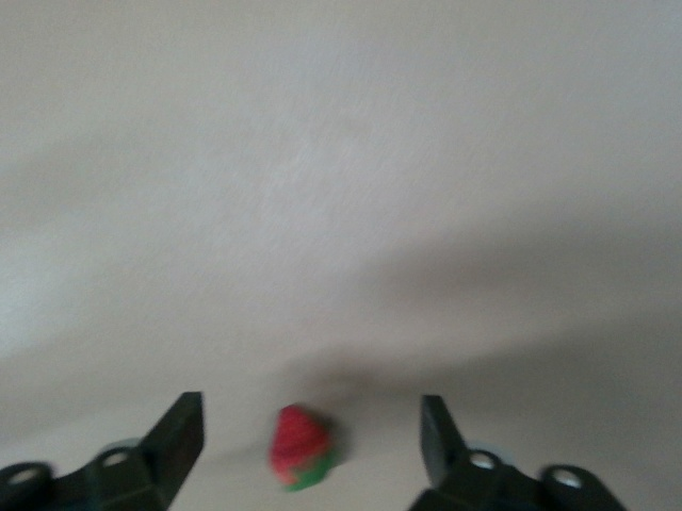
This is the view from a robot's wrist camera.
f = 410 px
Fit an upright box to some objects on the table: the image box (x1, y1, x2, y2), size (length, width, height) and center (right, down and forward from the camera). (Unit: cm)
1. red toy strawberry: [270, 405, 335, 491]; [3.6, 2.9, 2.1]; [-2.1, 9.8, 21.3] cm

